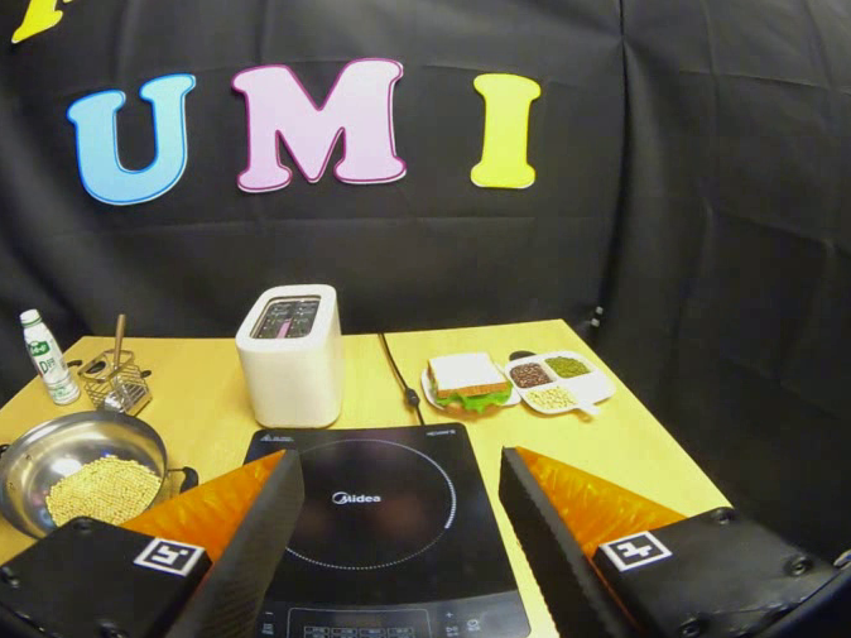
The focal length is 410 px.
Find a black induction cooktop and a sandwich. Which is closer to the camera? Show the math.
Black induction cooktop: pixel (393, 579), depth ≈ 26.5 cm
Sandwich: pixel (472, 385), depth ≈ 58.7 cm
Compare the depths: 26.5 < 58.7
Closer: black induction cooktop
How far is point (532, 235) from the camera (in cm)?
102.2
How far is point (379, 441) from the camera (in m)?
0.473
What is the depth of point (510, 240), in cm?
101.8
